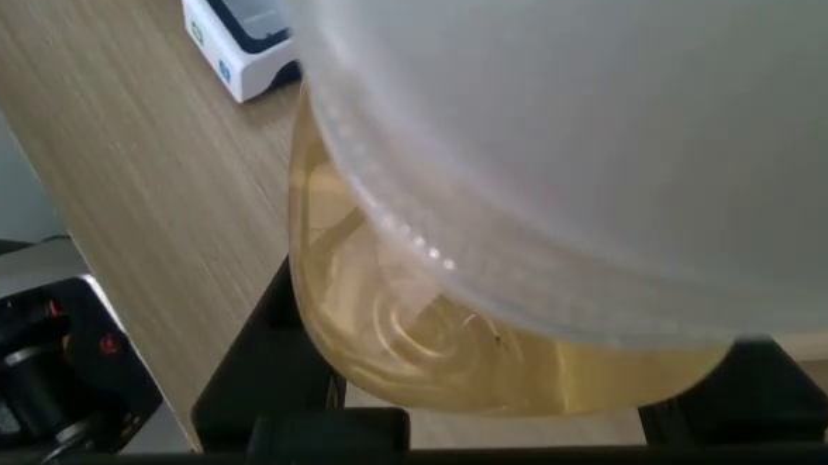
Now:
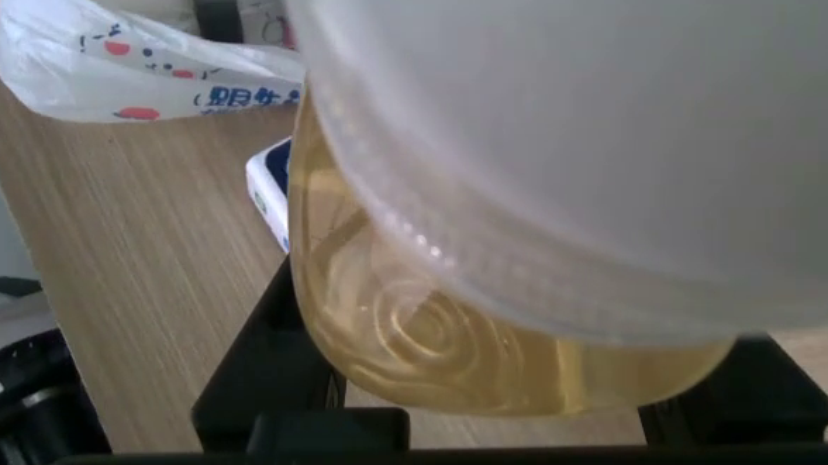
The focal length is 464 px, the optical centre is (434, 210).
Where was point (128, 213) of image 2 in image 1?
[73, 33]
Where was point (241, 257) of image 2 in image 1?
[183, 77]
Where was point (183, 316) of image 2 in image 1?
[131, 120]
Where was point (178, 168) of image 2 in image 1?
[118, 0]
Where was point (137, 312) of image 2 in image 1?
[87, 114]
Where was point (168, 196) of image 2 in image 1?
[110, 22]
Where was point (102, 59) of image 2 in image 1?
out of view
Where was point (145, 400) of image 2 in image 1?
[100, 183]
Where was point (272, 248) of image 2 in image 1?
[211, 72]
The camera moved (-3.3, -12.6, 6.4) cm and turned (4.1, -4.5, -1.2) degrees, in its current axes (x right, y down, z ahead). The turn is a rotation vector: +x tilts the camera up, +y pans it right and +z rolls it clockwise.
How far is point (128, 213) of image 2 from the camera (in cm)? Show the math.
In image 1: (73, 33)
Lens distortion: small
Corrected for the turn = (73, 33) rotated by (-4.1, 4.5, 1.2) degrees = (139, 72)
Disparity in y = 72 - 213 = -141 px
Pixels from centre = 72 - 210 = -138 px
Depth = (focal length * move down - pixels from centre * move ahead) / disparity = (464 * (-12.6) - (-138) * 6.4) / (-141) = (-5846.4 - (-883.2)) / (-141) = -4963.2 / (-141) = 35.2 cm
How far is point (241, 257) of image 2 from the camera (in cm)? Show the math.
In image 1: (183, 77)
Lens distortion: small
Corrected for the turn = (183, 77) rotated by (-4.1, 4.5, 1.2) degrees = (234, 112)
Disparity in y = 112 - 257 = -145 px
Pixels from centre = 112 - 210 = -98 px
Depth = (focal length * move down - pixels from centre * move ahead) / disparity = (464 * (-12.6) - (-98) * 6.4) / (-145) = (-5846.4 - (-627.2)) / (-145) = -5219.2 / (-145) = 36.0 cm
